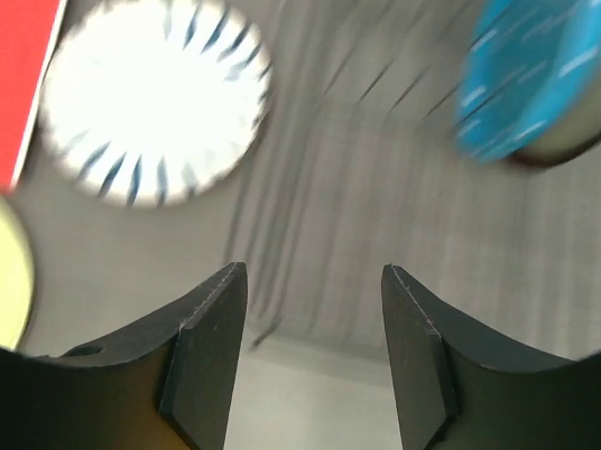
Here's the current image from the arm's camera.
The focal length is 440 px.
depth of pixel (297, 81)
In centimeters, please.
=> 42.0 cm
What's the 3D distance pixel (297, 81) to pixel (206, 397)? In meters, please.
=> 0.365 m
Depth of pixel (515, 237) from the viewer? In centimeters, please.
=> 38.8 cm
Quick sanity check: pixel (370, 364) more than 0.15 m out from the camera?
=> Yes
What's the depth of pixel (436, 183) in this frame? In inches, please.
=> 15.7 in
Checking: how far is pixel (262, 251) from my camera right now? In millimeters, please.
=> 384 mm
